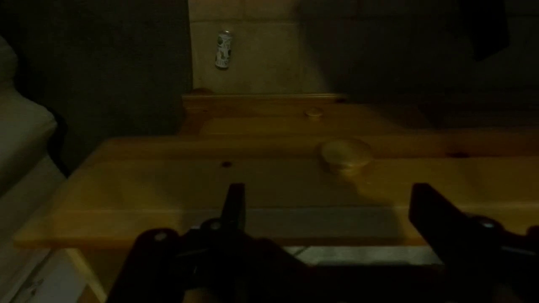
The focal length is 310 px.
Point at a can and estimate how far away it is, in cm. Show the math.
Location: (225, 35)
Edge pixels: (221, 69), (226, 30)
Span in pixels = sqrt((226 - 221)^2 + (69 - 30)^2) = 39 px
True span ≈ 10.9 cm
Depth = focal length * true span / span in pixels = 310 * 10.9 / 39 = 86.6 cm
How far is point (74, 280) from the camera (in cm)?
98.7
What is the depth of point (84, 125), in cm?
104.5
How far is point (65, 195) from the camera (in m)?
0.271
